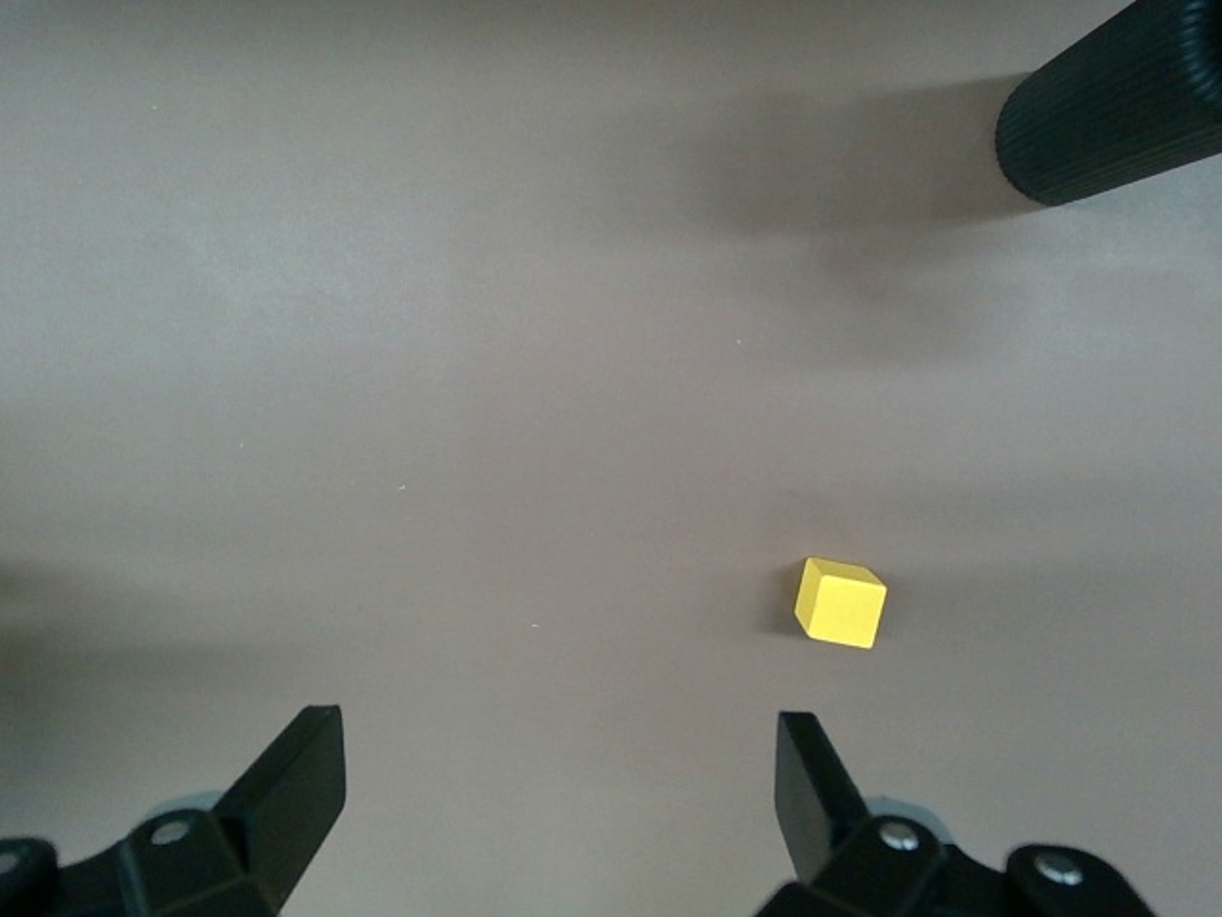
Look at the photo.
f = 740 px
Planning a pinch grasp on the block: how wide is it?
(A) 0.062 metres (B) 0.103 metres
A
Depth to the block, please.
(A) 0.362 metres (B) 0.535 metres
B
